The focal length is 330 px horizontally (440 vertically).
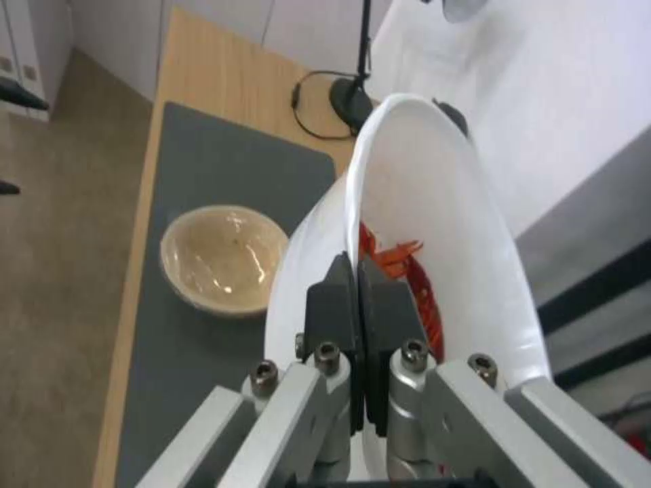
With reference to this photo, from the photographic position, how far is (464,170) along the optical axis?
0.251 m

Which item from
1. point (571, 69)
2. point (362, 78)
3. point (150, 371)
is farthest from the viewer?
point (362, 78)

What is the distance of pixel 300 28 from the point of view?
133.8 cm

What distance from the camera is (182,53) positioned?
0.757m

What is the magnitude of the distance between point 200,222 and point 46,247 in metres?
1.033

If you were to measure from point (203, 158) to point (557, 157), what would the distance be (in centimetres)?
68.5

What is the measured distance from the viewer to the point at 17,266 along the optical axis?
1.117 meters

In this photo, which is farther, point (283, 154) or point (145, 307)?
point (283, 154)

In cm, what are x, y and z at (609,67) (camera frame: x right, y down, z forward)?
(47.9, -22.5, 55.4)

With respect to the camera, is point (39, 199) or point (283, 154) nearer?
point (283, 154)

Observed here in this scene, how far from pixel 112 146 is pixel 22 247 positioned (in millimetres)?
474

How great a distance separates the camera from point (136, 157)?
1492mm

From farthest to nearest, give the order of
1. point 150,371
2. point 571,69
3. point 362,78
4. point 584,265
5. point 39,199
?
point 39,199, point 362,78, point 584,265, point 571,69, point 150,371

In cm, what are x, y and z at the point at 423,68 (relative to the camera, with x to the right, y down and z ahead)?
(29.9, -40.9, 101.7)

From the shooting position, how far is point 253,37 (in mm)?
1393

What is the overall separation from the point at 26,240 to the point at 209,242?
1056 millimetres

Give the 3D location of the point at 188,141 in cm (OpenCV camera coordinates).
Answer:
(-28.0, -15.6, 66.0)

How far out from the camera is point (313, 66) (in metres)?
1.416

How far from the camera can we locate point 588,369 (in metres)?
1.090

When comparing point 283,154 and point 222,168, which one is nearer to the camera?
point 222,168

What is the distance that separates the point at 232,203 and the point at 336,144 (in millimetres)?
350

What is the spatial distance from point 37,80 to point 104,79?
31.1 cm

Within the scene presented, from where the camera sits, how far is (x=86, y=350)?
1.113 metres
